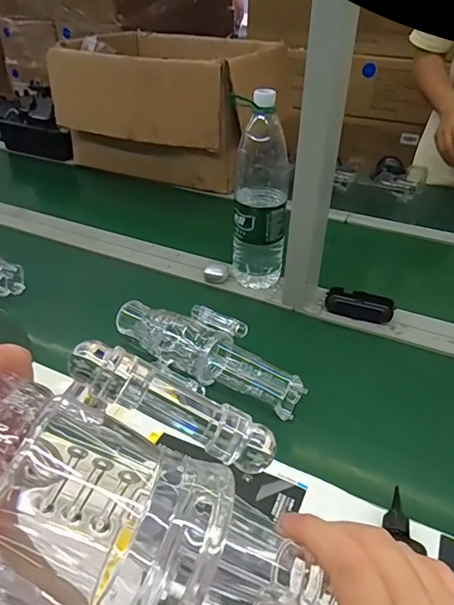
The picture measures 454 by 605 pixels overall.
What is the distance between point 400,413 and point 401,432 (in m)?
0.04

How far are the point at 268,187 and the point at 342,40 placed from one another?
0.789 feet

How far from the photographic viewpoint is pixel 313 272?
2.540 feet

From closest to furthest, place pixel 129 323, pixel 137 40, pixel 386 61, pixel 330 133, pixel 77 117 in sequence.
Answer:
pixel 330 133 < pixel 129 323 < pixel 77 117 < pixel 137 40 < pixel 386 61

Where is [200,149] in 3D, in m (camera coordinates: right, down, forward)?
(-0.065, -0.372, 1.123)

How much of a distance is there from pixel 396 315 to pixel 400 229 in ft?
1.11

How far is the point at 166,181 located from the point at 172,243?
197mm

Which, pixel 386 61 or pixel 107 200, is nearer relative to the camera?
pixel 107 200

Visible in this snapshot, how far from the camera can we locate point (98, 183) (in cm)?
141.1

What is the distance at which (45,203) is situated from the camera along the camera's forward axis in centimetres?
152.3

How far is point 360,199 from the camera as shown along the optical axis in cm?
118.4

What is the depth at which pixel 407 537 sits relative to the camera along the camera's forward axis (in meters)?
0.46

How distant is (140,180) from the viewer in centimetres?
133.5

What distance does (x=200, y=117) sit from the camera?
1.06 m

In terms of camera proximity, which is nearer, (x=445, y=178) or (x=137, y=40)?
(x=445, y=178)

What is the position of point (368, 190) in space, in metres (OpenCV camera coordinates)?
(0.360, -0.284, 1.171)

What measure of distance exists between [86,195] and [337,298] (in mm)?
978

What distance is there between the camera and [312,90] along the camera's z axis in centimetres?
59.5

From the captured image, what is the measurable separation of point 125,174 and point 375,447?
3.248 ft

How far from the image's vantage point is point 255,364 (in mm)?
614

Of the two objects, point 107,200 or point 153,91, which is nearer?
point 153,91

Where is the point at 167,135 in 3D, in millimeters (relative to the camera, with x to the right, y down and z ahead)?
(-145, -406, 1117)

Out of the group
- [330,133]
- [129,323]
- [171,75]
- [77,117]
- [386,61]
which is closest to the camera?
[330,133]
